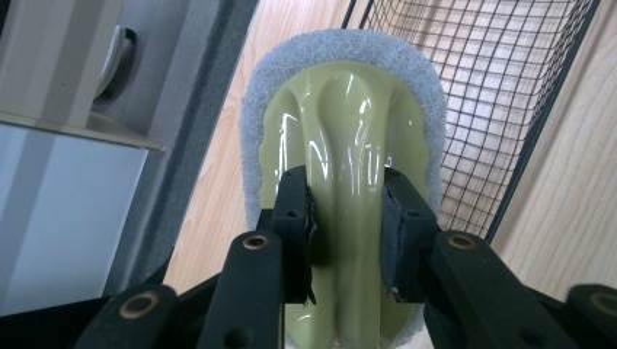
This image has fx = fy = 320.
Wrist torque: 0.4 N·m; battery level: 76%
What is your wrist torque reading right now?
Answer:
0.4 N·m
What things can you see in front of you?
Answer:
A green-handled scrubber, a black wire mesh basket, a wood-look surface and your gripper
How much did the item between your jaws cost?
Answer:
I can't tell its price from a photo
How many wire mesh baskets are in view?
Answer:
There is one wire mesh basket in view.
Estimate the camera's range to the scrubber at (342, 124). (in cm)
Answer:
9.2cm
